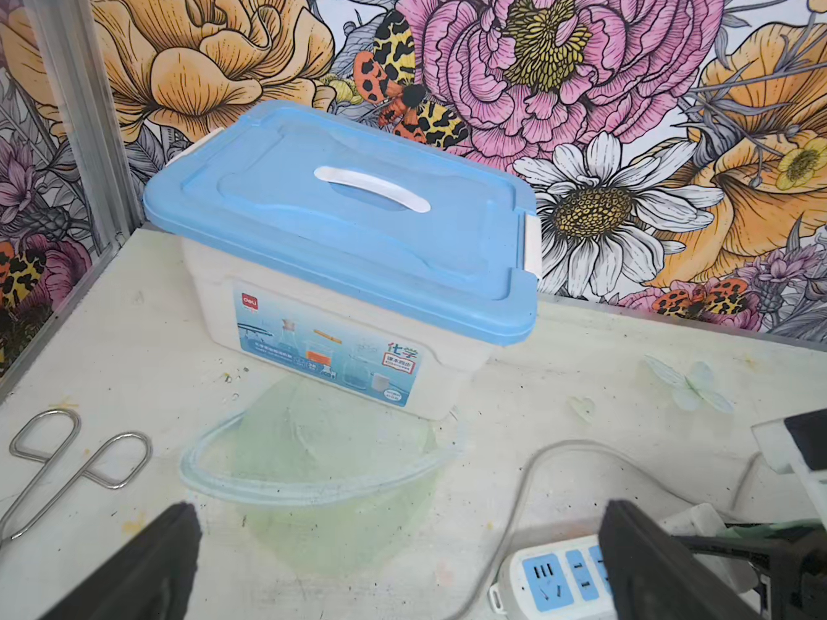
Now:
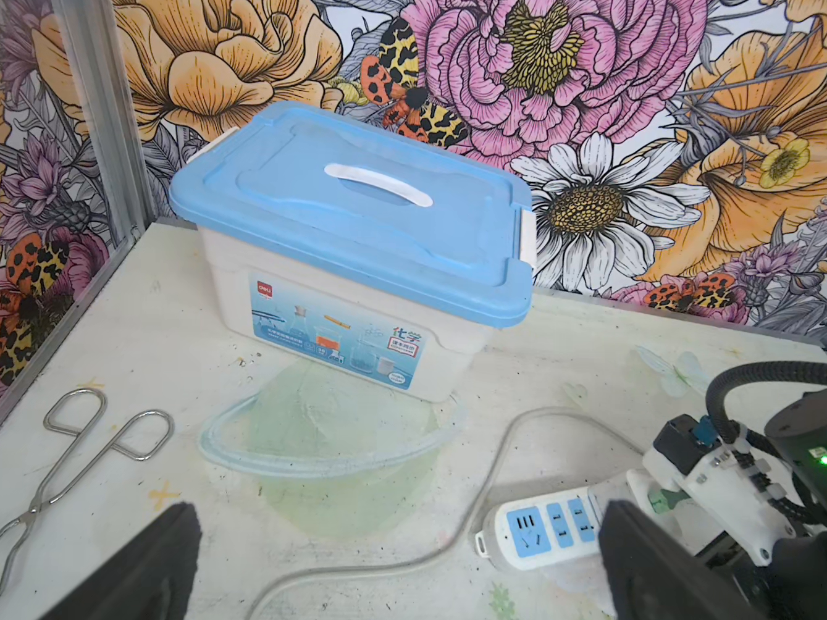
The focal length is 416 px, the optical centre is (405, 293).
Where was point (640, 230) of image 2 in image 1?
[650, 233]
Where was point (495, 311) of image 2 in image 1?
[498, 328]
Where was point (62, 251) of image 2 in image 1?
[38, 259]
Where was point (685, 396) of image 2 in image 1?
[699, 409]
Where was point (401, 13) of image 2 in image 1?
[396, 5]
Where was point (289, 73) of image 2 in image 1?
[278, 70]
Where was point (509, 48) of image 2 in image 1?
[511, 42]
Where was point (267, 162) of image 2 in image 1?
[253, 165]
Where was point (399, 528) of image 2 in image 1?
[395, 561]
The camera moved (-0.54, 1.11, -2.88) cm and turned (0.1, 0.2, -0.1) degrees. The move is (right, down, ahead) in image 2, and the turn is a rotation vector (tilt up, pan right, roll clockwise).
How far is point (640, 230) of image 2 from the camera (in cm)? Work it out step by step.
Same point in image 1: (650, 233)
Lens distortion: small
Corrected for the turn = (650, 233) rotated by (-0.1, -0.2, 0.1) degrees = (648, 234)
Parallax in x = 648 - 640 = 8 px, too small to triangulate
Estimated depth ≈ 64.2 cm
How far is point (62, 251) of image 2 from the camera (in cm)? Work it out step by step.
Same point in image 1: (38, 259)
Lens distortion: small
Corrected for the turn = (38, 259) rotated by (-0.1, -0.2, 0.1) degrees = (36, 259)
Parallax in x = 36 - 62 = -26 px
Pixels from centre = 36 - 405 = -369 px
Depth = (focal length · move right - pixels from centre · move ahead) / parallax = (416 · (-0.54) - (-369) · (-2.88)) / (-26) = (-224.64 - 1062.72) / (-26) = -1287.36 / (-26) = 49.5 cm
